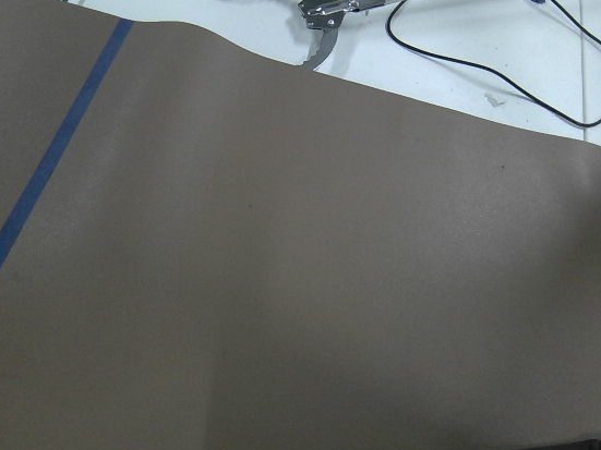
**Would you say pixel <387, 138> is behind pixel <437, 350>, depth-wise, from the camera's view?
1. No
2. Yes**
2

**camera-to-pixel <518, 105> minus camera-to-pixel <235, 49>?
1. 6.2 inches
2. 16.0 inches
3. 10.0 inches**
1

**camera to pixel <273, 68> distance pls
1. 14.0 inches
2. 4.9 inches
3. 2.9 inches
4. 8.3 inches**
1

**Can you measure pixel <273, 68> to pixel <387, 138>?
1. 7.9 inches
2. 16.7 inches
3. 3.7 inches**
3

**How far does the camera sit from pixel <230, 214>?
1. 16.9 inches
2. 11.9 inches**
2

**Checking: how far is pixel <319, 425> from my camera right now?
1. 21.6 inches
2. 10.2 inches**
2

